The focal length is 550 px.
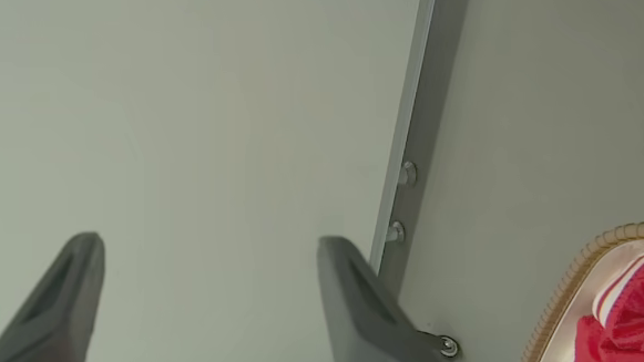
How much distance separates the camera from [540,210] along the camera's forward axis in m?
0.67

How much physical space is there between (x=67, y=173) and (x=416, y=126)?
0.51m

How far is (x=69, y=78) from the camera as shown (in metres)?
0.58

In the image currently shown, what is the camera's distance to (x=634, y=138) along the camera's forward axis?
0.56 metres

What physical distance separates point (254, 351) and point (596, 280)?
580 millimetres

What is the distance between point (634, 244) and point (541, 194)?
0.27 meters

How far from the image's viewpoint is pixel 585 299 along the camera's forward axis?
0.44 m

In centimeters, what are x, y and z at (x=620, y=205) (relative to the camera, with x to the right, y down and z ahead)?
(27.0, 2.4, 57.4)

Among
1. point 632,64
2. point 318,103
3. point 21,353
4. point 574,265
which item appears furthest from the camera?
point 318,103

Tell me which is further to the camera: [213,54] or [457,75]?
[457,75]

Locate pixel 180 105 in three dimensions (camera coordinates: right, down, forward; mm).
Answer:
(-171, -93, 650)

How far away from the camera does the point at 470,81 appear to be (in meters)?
0.76

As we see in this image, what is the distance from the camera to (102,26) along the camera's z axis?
22.67 inches

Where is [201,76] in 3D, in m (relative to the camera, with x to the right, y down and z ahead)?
(-0.144, -0.126, 0.645)

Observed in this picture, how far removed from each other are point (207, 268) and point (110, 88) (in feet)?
0.99

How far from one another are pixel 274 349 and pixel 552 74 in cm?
56.0

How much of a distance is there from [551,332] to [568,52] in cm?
29.9

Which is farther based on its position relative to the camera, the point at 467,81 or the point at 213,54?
the point at 467,81

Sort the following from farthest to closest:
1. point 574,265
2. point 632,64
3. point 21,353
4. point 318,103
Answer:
point 318,103 → point 632,64 → point 574,265 → point 21,353

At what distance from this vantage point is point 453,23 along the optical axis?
2.512 feet

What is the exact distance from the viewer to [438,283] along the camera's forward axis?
33.72 inches

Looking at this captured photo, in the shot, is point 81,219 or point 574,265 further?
point 81,219

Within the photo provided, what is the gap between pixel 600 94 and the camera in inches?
23.07
